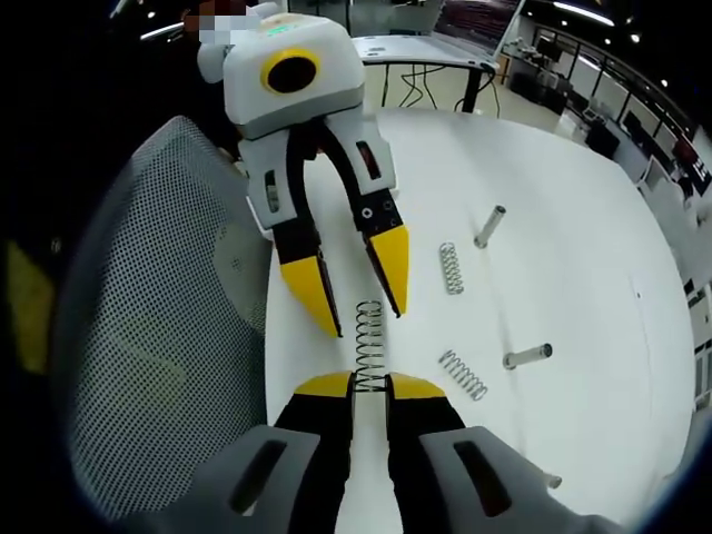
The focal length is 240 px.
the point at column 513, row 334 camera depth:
191 mm
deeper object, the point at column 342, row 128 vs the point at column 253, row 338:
the point at column 253, row 338
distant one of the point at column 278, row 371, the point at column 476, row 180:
the point at column 476, row 180
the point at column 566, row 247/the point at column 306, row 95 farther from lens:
the point at column 566, row 247
